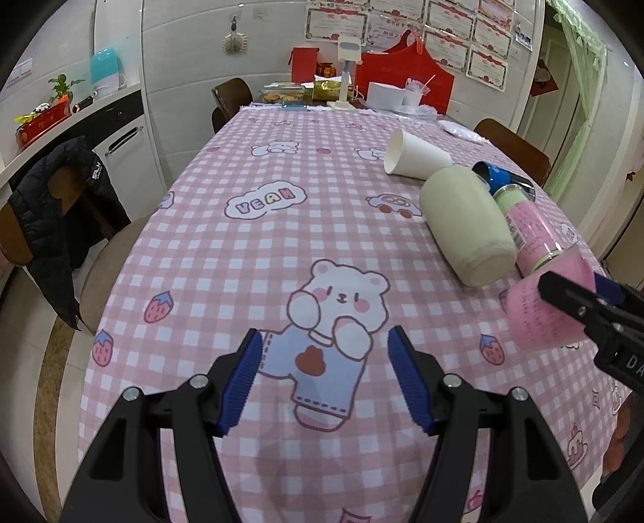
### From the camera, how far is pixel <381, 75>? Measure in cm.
about 74.5 centimetres

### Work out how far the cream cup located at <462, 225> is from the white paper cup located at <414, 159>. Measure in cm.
about 15.9 centimetres

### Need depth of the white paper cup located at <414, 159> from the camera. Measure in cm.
about 29.8 centimetres

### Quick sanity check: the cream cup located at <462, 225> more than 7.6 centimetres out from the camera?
yes

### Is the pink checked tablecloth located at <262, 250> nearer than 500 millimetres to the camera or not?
yes

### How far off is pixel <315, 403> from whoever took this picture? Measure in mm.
about 138 millimetres

